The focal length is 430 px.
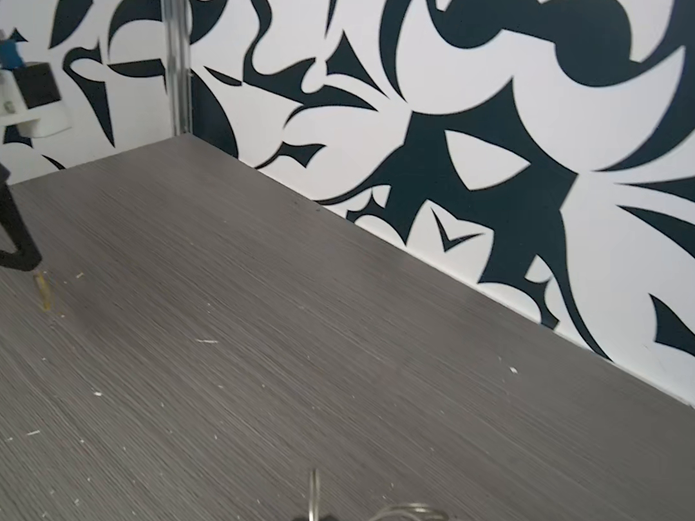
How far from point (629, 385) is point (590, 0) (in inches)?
16.14

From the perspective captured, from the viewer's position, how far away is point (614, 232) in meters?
0.555

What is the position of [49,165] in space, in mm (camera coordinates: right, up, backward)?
(-519, 153, -723)

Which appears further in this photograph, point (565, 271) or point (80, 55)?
point (80, 55)

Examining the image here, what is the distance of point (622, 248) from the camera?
0.556 m

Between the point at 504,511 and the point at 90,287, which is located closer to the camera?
the point at 504,511

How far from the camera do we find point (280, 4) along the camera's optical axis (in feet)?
2.284

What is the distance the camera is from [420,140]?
651 mm

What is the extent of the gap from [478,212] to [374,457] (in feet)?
1.220

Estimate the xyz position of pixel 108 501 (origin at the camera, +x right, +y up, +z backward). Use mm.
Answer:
(-191, -179, -318)

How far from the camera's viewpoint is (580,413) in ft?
1.612

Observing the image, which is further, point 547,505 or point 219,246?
point 219,246

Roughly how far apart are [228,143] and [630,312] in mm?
725

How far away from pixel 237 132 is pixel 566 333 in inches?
25.82

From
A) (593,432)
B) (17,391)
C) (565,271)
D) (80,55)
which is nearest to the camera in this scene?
(17,391)

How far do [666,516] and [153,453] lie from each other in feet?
1.558

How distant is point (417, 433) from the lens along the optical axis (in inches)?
16.77

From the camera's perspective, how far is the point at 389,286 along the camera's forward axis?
1.986ft

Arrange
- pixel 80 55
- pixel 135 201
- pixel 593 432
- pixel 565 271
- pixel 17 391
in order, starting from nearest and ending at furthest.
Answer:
pixel 17 391 < pixel 593 432 < pixel 565 271 < pixel 135 201 < pixel 80 55

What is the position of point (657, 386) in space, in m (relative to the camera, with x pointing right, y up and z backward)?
(0.399, -0.156, -0.586)

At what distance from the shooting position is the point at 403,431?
16.71 inches

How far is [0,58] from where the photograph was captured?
0.292m

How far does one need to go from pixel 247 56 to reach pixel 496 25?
1.382ft
